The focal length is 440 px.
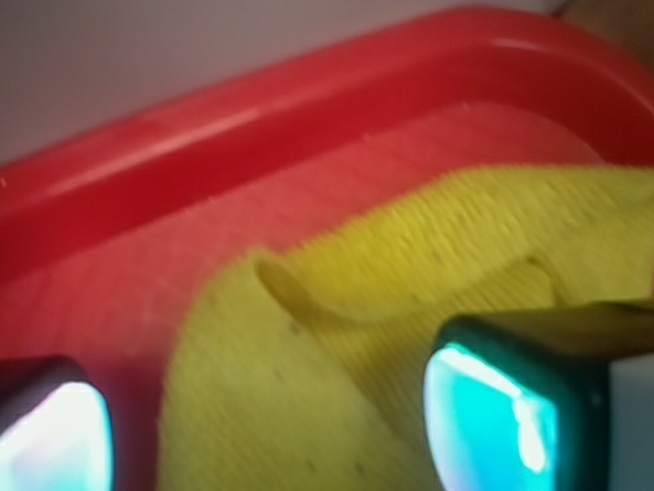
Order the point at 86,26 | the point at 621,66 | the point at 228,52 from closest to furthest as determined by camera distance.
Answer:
the point at 86,26
the point at 228,52
the point at 621,66

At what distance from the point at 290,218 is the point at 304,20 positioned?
1.67 inches

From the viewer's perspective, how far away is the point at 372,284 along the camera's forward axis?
9.1cm

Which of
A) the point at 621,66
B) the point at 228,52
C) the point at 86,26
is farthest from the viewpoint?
the point at 621,66

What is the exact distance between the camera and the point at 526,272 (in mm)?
92

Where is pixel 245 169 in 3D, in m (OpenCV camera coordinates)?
(-0.018, -0.017, 0.099)

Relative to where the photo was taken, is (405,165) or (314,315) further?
(405,165)

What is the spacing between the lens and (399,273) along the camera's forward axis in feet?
0.30

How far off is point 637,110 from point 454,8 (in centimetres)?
5.1

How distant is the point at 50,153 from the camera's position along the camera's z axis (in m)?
0.08

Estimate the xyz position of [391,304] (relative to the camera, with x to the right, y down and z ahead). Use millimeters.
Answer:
(13, 12, 90)

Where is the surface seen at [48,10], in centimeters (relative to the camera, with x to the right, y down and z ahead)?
(-4.0, -3.4, 5.7)

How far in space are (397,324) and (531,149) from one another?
62 millimetres

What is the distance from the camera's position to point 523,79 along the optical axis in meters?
0.11

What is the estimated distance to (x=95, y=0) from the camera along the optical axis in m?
0.06

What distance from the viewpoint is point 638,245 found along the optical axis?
103mm

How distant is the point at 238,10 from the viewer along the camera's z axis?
76 mm

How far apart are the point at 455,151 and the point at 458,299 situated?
0.133 ft

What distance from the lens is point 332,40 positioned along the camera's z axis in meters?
0.10

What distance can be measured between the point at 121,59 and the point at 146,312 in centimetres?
5.2

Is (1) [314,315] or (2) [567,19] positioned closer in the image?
(1) [314,315]

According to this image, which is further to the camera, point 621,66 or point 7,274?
point 621,66
